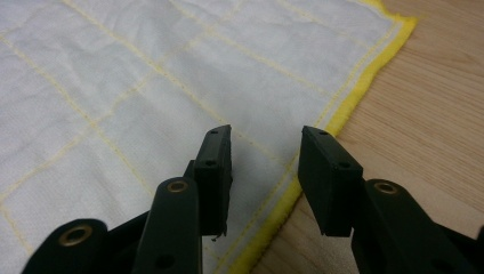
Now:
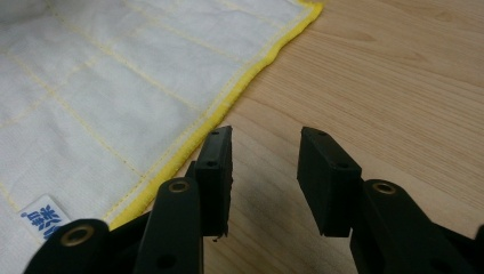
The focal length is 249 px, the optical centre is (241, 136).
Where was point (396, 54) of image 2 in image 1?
[442, 55]
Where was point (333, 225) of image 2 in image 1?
on the gripper
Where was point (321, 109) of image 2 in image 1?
[358, 119]
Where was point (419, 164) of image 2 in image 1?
[478, 192]
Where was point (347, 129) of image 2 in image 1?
[390, 146]
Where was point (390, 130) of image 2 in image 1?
[441, 148]
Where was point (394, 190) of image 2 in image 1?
on the gripper
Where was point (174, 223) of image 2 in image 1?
on the gripper
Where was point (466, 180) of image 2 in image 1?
out of view
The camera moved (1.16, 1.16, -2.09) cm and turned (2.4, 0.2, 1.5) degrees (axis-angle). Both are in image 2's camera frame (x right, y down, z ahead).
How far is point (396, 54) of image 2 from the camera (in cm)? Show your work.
Same point in image 1: (442, 55)
Lens distortion: small
Corrected for the turn = (442, 55) rotated by (-2.4, -0.2, -1.5) degrees = (436, 61)
Shift in x = 436 - 396 = 40 px
Pixels from centre = 436 - 241 = 195 px
Depth = (focal length × move right - pixels from centre × move ahead) / shift = (249 × 1.16 - 195 × (-2.09)) / 40 = (288.84 - (-407.55)) / 40 = 696.39 / 40 = 17.4 cm
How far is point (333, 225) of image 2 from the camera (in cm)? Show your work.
Same point in image 1: it moves with the camera, so can't triangulate
Estimated depth ≈ 7.0 cm
